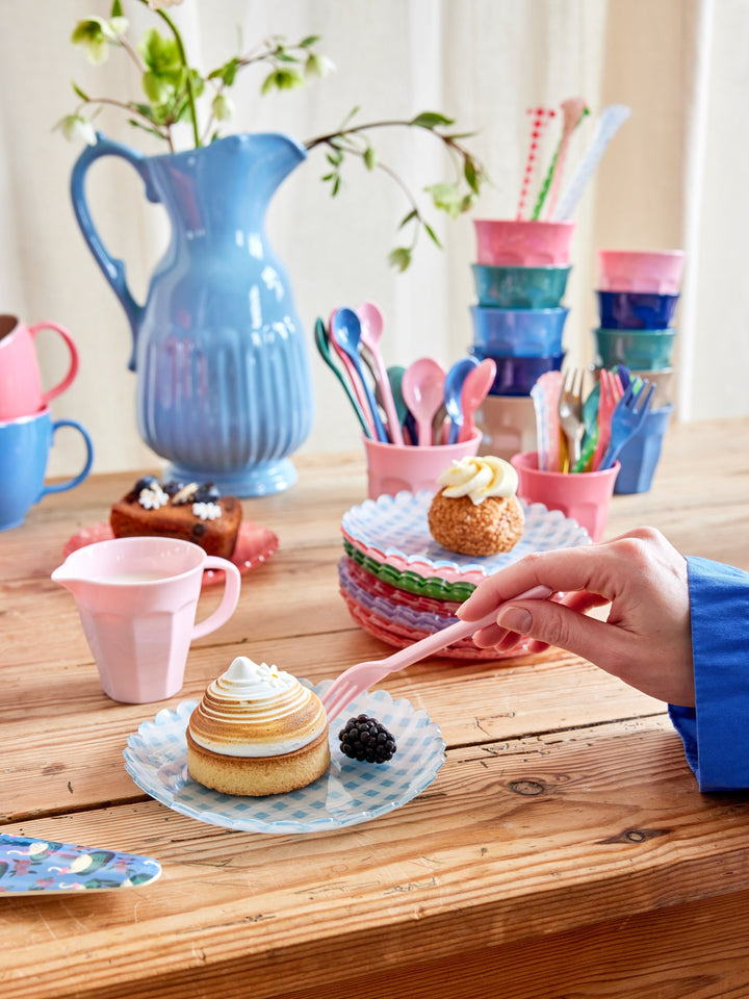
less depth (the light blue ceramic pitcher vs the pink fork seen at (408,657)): pink fork
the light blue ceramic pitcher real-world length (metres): 0.268
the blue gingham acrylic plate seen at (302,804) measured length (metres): 0.153
